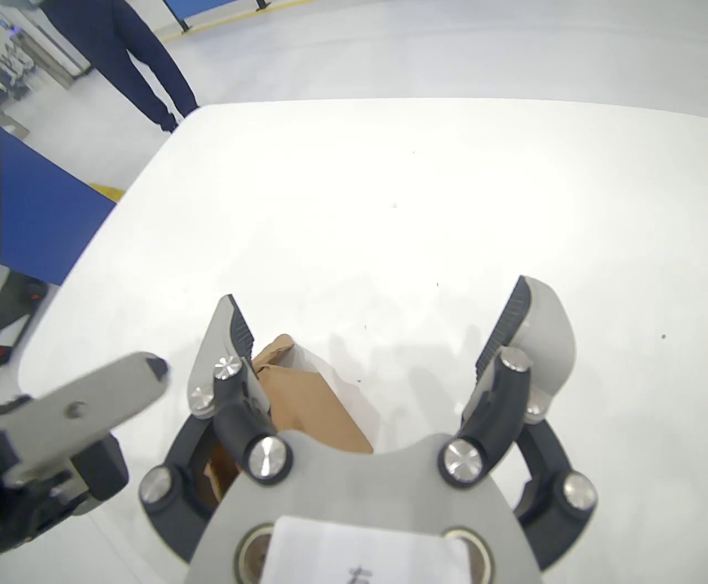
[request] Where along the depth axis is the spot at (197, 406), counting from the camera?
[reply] Measured from the camera, the spot at (197, 406) is 3.0 in away.
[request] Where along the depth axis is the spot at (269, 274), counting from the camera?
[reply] Measured from the camera, the spot at (269, 274) is 12.1 in away.
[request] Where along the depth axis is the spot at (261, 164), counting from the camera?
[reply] Measured from the camera, the spot at (261, 164) is 15.6 in away.
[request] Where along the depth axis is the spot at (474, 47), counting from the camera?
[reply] Measured from the camera, the spot at (474, 47) is 56.4 in away.
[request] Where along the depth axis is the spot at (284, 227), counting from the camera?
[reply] Measured from the camera, the spot at (284, 227) is 13.0 in away.
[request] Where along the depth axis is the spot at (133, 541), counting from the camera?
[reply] Measured from the camera, the spot at (133, 541) is 8.7 in away.
